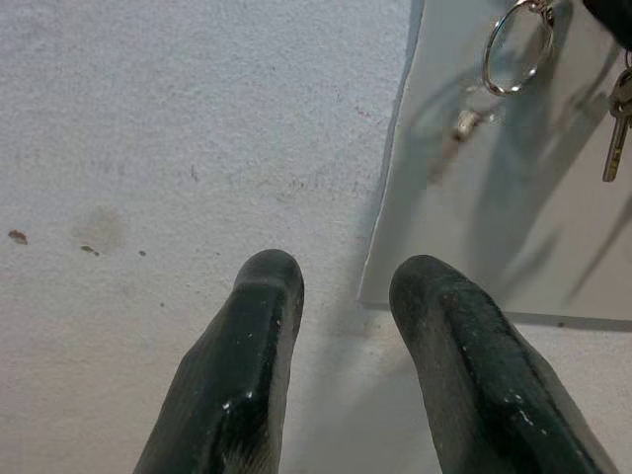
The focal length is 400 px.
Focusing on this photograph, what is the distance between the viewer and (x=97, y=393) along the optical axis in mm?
246

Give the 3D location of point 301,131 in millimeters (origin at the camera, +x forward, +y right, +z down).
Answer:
(188, -9, -49)

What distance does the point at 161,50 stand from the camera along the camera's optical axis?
16.8 centimetres

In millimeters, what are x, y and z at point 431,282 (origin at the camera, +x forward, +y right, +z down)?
(84, 23, 10)

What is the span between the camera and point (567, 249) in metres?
0.231

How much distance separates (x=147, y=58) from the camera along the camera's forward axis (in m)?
0.169

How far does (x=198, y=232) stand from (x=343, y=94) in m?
0.099

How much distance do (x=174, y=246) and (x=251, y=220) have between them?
0.043 metres

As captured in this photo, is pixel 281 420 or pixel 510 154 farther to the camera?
pixel 510 154

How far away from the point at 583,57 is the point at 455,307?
169mm

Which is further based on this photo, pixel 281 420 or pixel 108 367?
pixel 108 367

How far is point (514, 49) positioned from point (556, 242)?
11.0 centimetres

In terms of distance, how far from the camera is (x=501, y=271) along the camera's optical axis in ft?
0.761

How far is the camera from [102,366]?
23.8cm

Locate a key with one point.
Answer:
(618, 133)

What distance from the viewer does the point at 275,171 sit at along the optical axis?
0.196 meters

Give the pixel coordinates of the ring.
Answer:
[516, 50]

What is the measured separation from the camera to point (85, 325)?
226 mm
